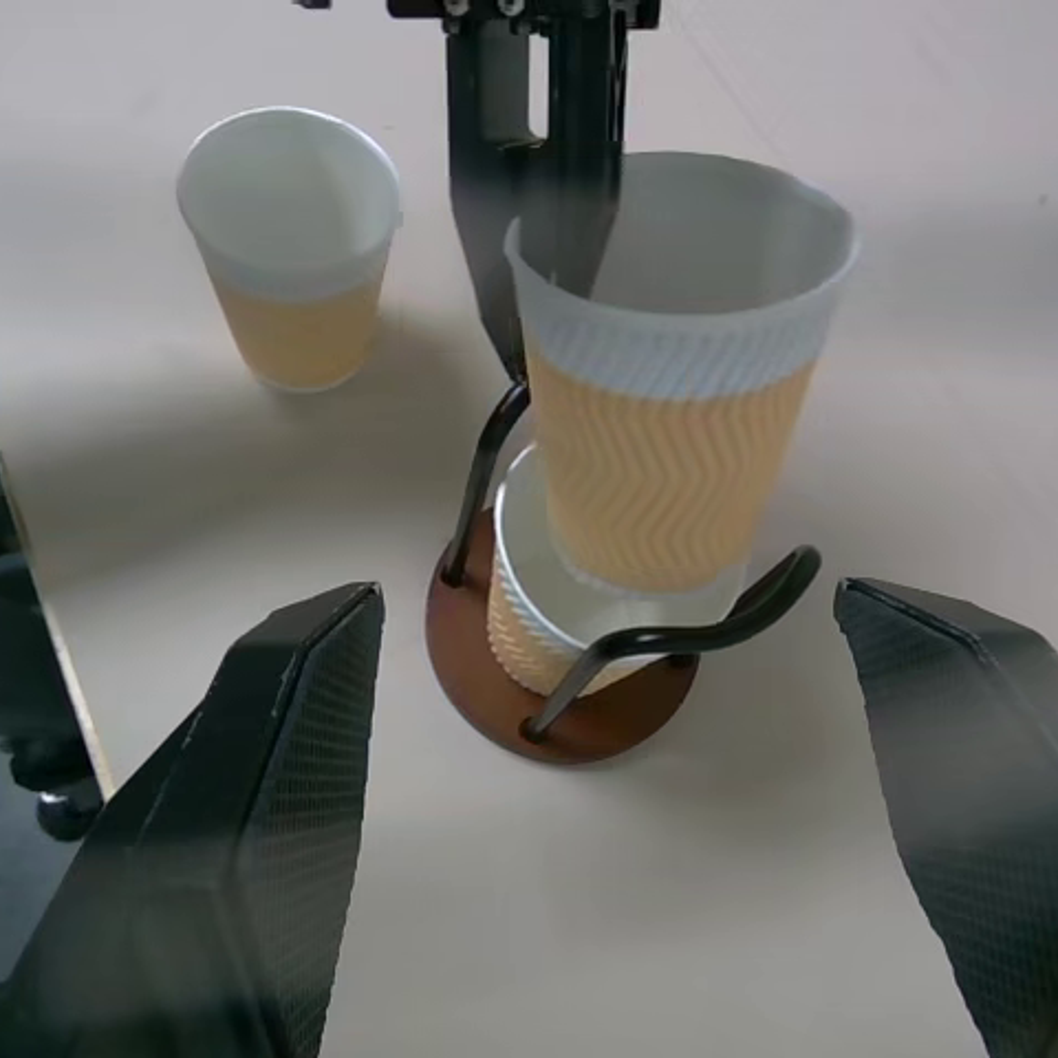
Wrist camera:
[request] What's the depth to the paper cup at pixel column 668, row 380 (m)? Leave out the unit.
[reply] 0.166
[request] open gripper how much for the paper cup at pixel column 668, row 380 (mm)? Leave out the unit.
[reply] 61
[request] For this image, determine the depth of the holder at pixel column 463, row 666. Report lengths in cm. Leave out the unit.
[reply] 31.6
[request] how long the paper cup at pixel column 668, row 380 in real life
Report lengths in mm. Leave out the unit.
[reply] 102
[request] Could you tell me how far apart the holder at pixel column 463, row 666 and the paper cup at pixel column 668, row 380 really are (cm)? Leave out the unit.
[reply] 17.6
